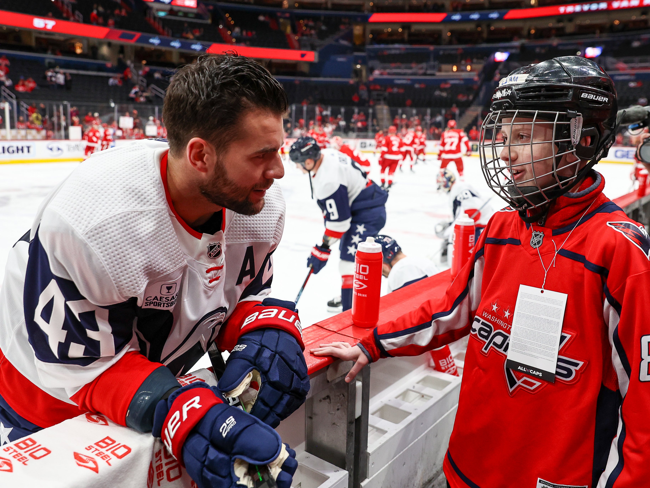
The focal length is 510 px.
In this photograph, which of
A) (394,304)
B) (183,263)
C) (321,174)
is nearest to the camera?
(183,263)

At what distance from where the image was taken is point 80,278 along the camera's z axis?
894 millimetres

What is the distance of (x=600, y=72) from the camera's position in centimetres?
115

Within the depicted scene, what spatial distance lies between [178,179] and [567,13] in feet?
109

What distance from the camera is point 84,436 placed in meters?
0.89

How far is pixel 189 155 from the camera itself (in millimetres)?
1028

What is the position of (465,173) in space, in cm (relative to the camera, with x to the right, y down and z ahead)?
(346, -173, 1273)

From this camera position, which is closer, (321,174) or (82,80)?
(321,174)

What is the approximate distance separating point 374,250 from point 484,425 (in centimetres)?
64

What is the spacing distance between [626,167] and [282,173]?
15968 millimetres

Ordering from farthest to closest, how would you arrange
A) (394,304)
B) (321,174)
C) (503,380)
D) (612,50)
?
(612,50), (321,174), (394,304), (503,380)

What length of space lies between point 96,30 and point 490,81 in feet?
68.8

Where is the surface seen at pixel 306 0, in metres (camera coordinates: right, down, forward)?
(-1.23, -15.87, 33.23)

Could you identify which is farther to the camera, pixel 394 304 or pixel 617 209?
pixel 394 304

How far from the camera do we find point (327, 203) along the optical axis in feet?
12.3

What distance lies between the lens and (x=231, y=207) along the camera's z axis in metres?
1.07

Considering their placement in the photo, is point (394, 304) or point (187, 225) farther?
point (394, 304)

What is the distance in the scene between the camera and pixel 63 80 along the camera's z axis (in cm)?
2072

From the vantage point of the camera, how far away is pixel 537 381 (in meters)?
1.15

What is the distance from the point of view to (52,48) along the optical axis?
22.6m

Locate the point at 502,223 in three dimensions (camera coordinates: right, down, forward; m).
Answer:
(0.44, -0.05, 1.29)

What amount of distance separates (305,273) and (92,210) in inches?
144

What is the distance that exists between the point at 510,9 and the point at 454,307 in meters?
33.8
